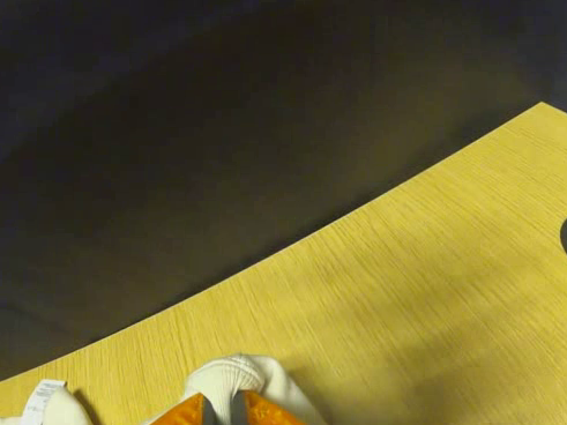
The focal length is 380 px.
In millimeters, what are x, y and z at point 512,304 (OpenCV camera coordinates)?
(144, 59, 190)

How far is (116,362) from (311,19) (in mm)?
295

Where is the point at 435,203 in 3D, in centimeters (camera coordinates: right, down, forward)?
(12.0, -0.9, 27.2)

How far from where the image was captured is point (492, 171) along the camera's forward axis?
0.910ft

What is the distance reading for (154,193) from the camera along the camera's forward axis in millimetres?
202

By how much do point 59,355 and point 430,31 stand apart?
406 millimetres

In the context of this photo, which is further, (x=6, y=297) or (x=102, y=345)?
(x=102, y=345)

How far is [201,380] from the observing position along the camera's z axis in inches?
5.25

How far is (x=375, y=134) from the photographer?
0.790 ft

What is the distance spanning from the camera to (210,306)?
262mm

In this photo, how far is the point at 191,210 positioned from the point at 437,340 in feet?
0.567

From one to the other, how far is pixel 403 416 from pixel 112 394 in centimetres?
20.2

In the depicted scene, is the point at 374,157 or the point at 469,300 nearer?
the point at 469,300

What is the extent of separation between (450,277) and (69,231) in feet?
0.789

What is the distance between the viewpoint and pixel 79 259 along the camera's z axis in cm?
21.0

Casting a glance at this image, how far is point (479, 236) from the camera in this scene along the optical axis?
237 millimetres

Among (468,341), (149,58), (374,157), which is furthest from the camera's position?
(374,157)

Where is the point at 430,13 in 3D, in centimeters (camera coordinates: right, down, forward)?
(9.8, -14.3, 19.0)

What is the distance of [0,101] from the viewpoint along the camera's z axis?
0.432 feet

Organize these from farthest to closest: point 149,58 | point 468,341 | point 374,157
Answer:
1. point 374,157
2. point 468,341
3. point 149,58

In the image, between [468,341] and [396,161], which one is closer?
[468,341]

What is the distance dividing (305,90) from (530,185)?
0.203 meters

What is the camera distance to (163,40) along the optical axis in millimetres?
150
